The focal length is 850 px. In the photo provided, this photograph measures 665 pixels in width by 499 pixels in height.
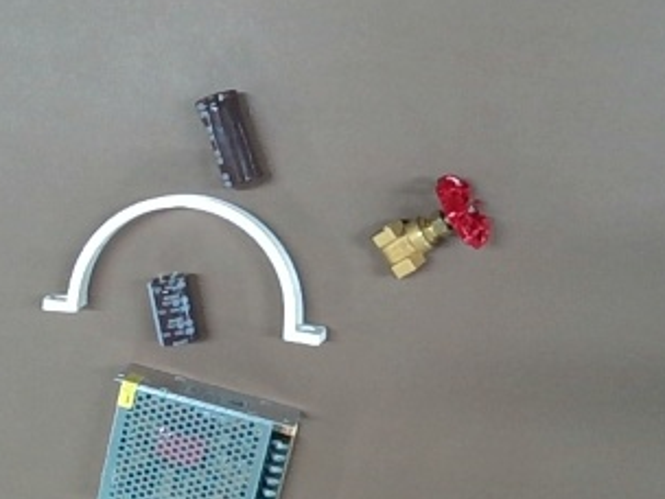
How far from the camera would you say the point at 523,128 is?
0.576 m

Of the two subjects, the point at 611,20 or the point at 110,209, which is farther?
the point at 110,209

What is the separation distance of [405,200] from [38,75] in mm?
270

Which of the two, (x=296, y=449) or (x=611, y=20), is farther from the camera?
(x=296, y=449)

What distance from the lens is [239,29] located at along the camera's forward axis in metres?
0.579

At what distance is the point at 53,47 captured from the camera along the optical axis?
23.14 inches

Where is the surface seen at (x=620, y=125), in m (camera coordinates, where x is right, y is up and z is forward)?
(0.192, 0.082, 0.571)

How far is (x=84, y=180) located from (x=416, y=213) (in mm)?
235

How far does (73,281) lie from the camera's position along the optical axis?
0.587 m

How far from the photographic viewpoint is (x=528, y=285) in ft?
1.936

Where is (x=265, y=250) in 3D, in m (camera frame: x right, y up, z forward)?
(-0.046, -0.001, 0.584)

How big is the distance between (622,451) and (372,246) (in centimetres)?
23.1

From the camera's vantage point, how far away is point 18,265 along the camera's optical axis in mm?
612

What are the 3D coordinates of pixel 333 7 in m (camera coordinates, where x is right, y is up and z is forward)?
(0.001, 0.161, 0.573)

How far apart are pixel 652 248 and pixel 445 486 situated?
8.80 inches

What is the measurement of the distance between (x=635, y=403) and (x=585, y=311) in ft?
0.250

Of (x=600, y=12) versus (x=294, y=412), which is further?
(x=294, y=412)

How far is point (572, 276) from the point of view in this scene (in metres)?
0.588

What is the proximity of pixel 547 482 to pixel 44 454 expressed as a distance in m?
0.374

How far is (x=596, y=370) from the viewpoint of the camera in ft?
1.954

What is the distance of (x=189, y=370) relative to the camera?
0.615 meters
